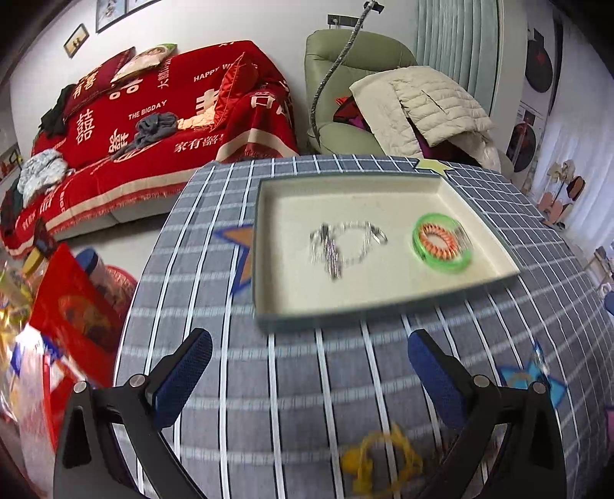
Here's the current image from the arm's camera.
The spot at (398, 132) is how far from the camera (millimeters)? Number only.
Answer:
613
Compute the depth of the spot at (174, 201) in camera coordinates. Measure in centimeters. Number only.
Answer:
96.2
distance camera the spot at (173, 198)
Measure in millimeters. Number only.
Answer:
939
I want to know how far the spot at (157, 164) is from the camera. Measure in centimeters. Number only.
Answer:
82.0
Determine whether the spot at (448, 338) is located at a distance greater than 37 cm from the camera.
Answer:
no
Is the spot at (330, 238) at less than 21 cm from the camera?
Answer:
no
